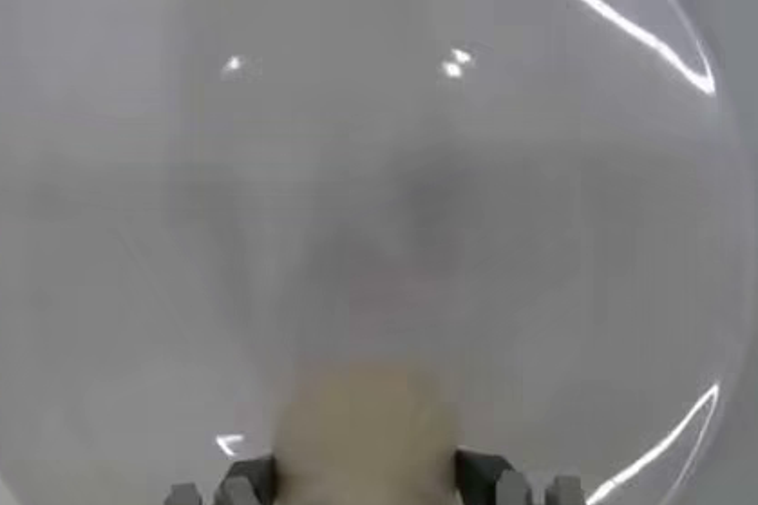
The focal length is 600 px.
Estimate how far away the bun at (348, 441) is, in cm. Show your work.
Physical span ≈ 7.0 cm
Endpoints: (275, 441), (456, 441)
Apparent span = 456 - 275 = 181 px
Distance from the camera = focal length · physical span / apparent span = 600 · 7.0 / 181 = 23.2 cm
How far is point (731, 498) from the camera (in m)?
0.266
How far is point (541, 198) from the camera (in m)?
0.258
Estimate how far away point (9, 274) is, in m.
0.237
